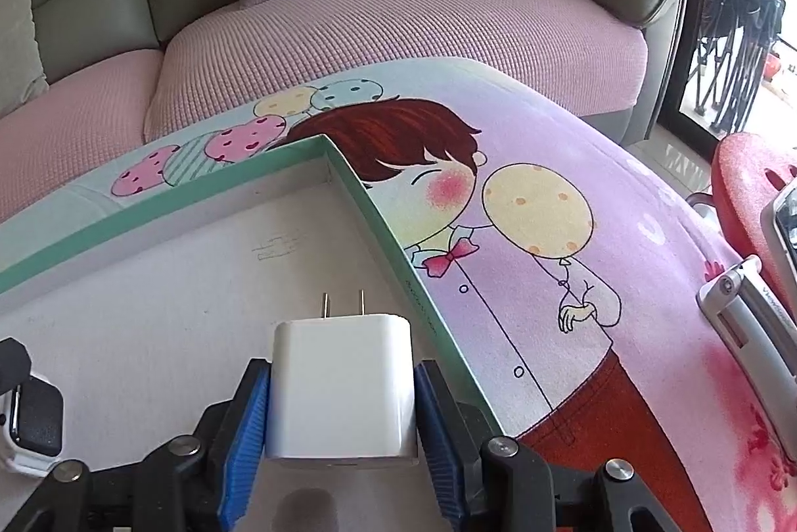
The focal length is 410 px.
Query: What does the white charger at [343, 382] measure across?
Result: 0.039 metres.
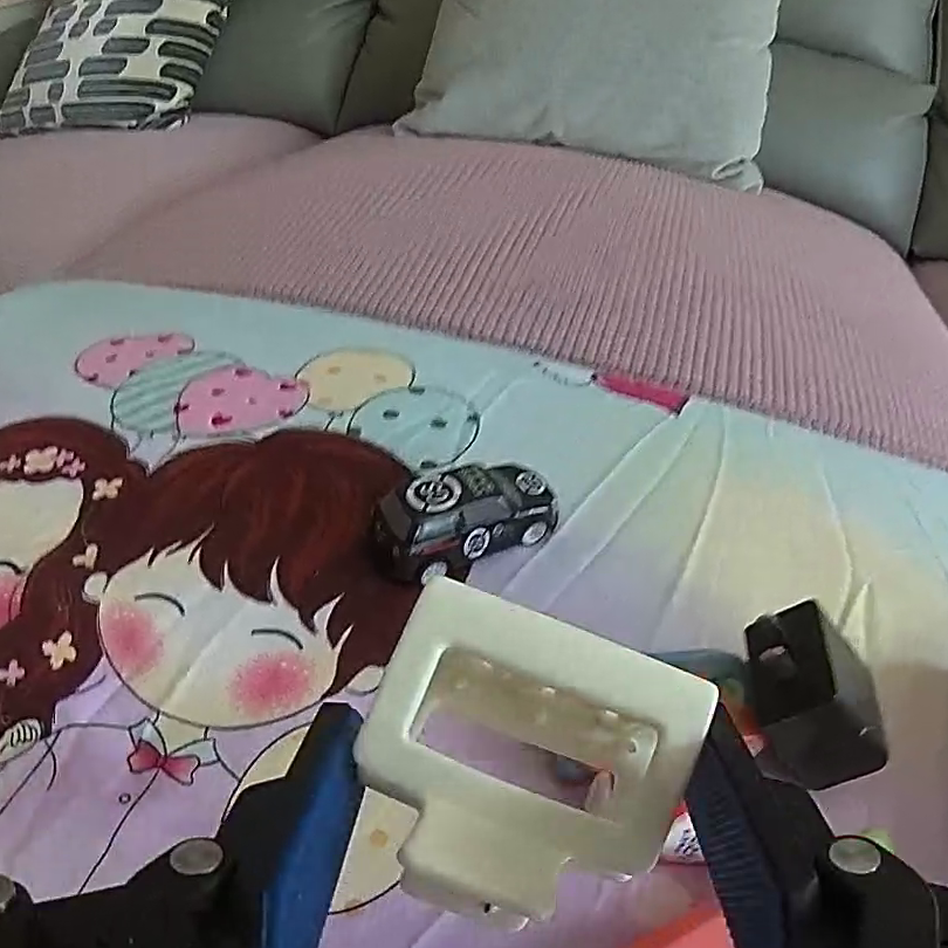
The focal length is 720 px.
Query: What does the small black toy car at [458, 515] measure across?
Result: 0.035 metres.
